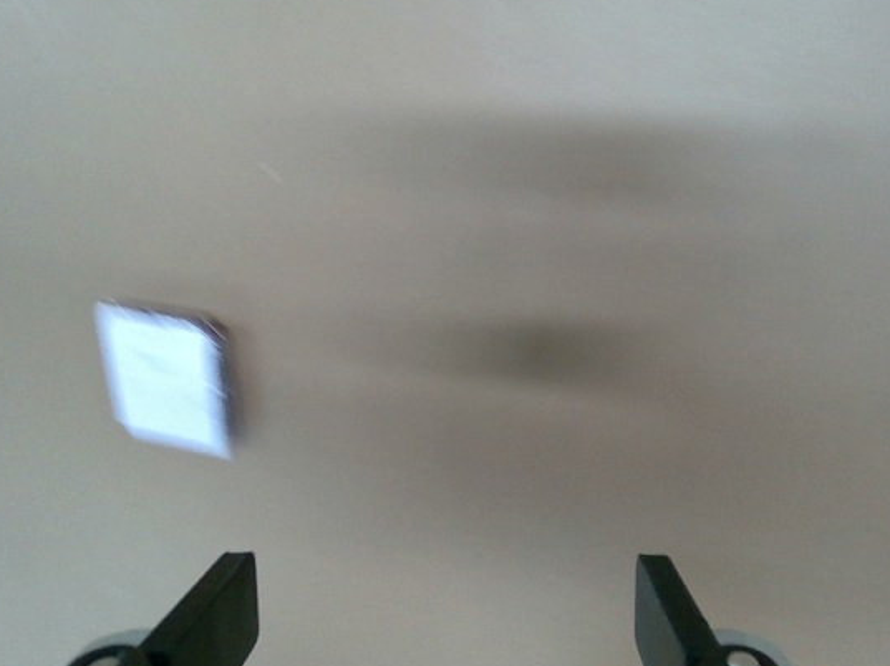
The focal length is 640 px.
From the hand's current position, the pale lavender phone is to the left.
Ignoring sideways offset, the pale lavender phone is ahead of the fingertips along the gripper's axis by 24 cm.
